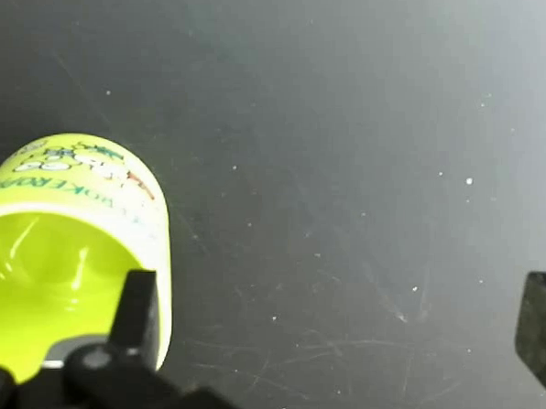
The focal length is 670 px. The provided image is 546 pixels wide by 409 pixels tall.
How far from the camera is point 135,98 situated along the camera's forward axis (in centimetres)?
28.8

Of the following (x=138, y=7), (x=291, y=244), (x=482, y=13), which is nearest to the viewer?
(x=138, y=7)

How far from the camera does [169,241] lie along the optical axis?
0.312 metres

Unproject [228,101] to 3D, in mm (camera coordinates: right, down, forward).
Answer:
(-20, -45, 294)

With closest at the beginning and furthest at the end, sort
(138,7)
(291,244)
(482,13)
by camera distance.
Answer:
(138,7) → (482,13) → (291,244)

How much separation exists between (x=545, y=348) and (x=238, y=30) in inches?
7.25

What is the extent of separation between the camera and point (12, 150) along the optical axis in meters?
0.288

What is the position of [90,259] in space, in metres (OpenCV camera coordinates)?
(-0.085, 0.025, 0.304)

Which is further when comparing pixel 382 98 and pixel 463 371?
pixel 463 371

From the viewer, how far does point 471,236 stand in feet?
1.089

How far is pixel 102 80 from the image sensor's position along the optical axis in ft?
0.929

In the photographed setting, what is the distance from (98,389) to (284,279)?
0.225 m

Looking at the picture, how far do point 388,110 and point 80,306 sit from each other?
167 millimetres

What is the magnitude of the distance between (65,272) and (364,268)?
0.142 metres

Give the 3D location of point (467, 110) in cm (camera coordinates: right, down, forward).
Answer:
(8.6, -4.2, 31.0)

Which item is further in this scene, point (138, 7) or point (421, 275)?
point (421, 275)

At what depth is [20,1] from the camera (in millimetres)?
268

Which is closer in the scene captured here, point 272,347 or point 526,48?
point 526,48

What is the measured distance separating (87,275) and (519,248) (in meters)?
0.209

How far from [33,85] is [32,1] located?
0.112ft

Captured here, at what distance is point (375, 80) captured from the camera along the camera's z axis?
30.0 centimetres

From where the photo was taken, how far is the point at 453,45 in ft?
0.983

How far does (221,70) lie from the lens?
0.948 feet
